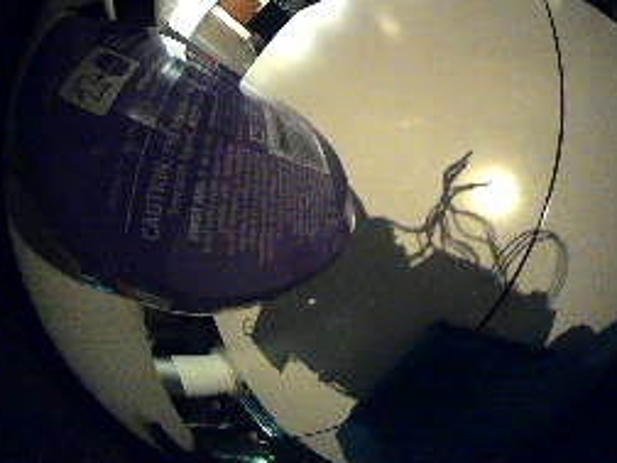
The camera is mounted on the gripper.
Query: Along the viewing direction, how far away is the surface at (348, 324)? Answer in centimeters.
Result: Around 15.7 centimetres.
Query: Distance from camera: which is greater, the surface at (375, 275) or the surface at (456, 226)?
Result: The surface at (375, 275).
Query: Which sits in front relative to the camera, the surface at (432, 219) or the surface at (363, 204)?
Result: The surface at (432, 219).
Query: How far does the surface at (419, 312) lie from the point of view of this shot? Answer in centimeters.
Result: Around 12.0 centimetres.
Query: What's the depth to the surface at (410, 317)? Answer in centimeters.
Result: Around 12.4 centimetres.
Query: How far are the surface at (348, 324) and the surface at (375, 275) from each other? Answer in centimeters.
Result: Around 5.1 centimetres.
